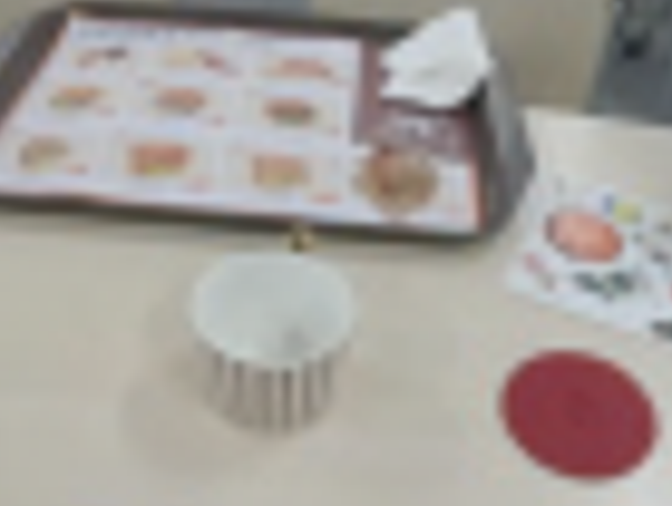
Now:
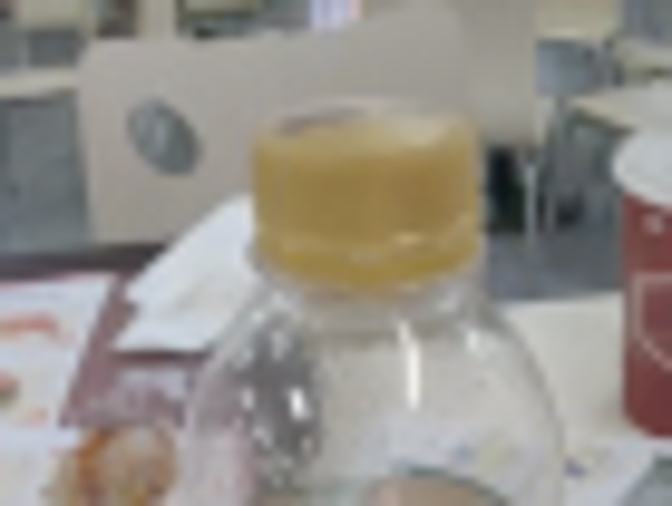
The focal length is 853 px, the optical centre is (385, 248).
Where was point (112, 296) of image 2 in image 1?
[365, 57]
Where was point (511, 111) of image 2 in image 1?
out of view
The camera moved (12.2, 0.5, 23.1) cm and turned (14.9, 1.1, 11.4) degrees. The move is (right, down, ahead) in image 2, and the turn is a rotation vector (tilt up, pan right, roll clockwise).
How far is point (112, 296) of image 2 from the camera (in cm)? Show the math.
In image 1: (365, 57)
Lens distortion: too large to triangulate
Estimated depth ≈ 50.2 cm
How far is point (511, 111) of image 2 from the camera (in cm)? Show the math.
In image 1: out of view, so can't triangulate
Estimated depth ≈ 159.8 cm
